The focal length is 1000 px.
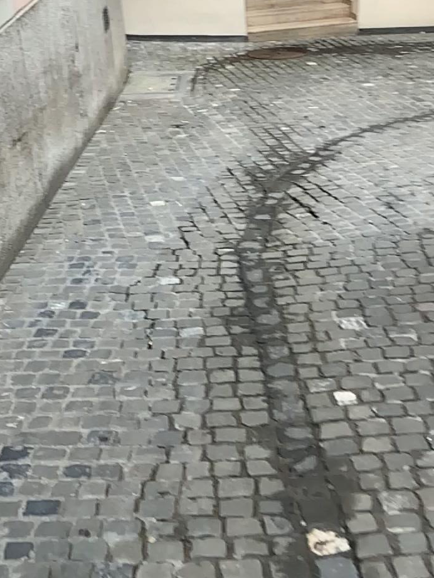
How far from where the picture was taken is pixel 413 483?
2.93 m

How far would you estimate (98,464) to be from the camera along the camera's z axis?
312cm

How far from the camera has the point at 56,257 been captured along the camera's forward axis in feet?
16.2

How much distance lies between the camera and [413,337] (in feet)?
12.7

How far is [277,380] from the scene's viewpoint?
143 inches

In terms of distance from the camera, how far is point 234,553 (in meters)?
2.67
